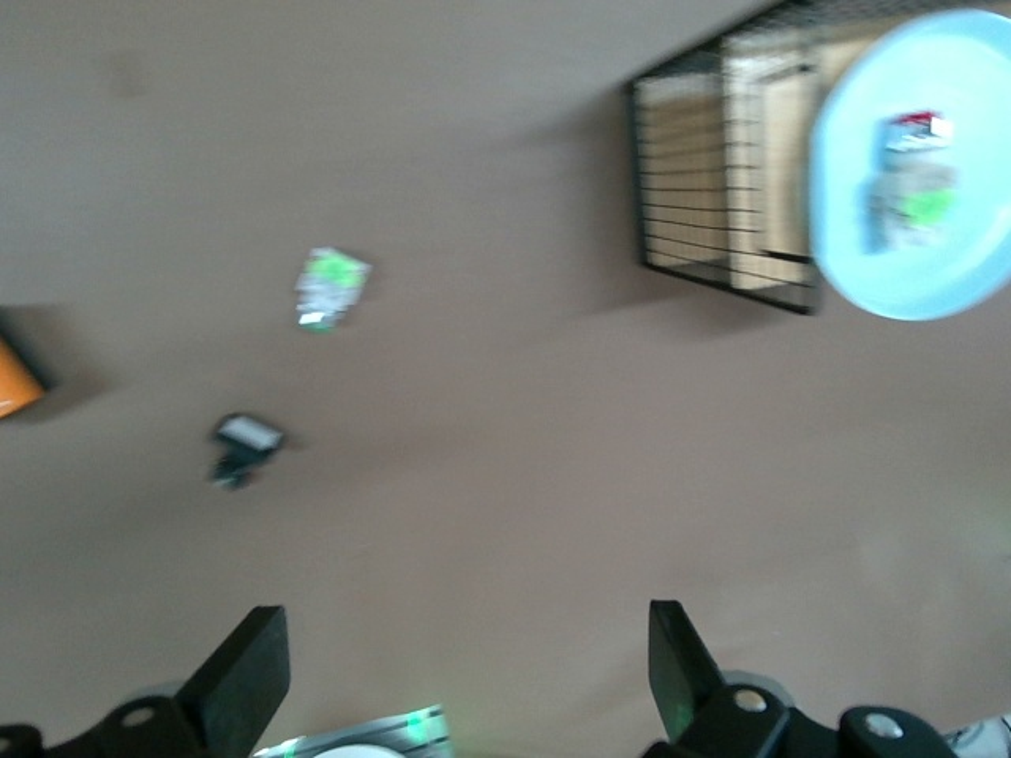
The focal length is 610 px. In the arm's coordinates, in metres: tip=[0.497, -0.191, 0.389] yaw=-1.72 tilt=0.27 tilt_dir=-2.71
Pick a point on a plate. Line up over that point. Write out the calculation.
Plate: pixel (945, 62)
Spot straight below the gripper: (428, 318)
Gap right in the picture: about 0.322 m
Gap up in the picture: about 0.178 m
Picture right, in the arm's axes = (cos(yaw), sin(yaw)) = (cos(-1.72), sin(-1.72)) = (-0.149, -0.989)
Picture up, in the arm's axes = (-sin(yaw), cos(yaw)) = (0.989, -0.149)
Move = gap right * picture right + gap up * picture up = 0.322 * (-0.149, -0.989) + 0.178 * (0.989, -0.149) = (0.128, -0.345) m
Goal = tip + move = (0.497, -0.191) + (0.128, -0.345) = (0.625, -0.536) m
Length of the move = sqrt(0.128^2 + (-0.345)^2) = 0.368 m
Lined up to begin with (within 0.02 m)? 0.368 >= 0.02, so no
